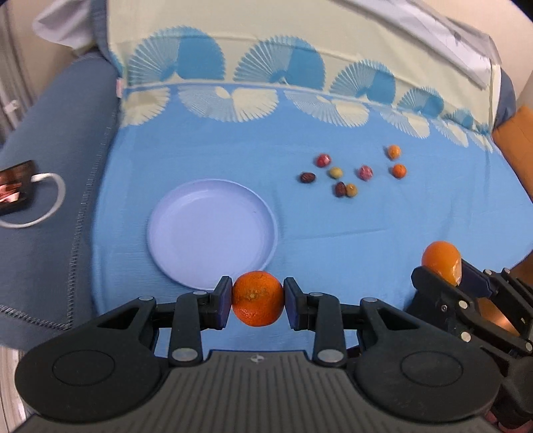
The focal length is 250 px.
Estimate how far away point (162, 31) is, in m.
0.447
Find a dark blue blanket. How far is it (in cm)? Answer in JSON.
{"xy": [60, 166], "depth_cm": 27.8}
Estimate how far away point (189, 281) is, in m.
0.339
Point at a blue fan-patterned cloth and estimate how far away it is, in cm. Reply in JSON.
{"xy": [366, 216], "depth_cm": 46.0}
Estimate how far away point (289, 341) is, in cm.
32.1
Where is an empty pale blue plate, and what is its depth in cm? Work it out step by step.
Position in the image: (213, 233)
Edges: (150, 255), (268, 207)
Size in pixels = √((268 − 150)² + (255 − 207)²) = 127 px
Actual size ≈ 20.2 cm
Distance from the camera = focal length × actual size / size in pixels = 250 × 20.2 / 127 = 39.8 cm
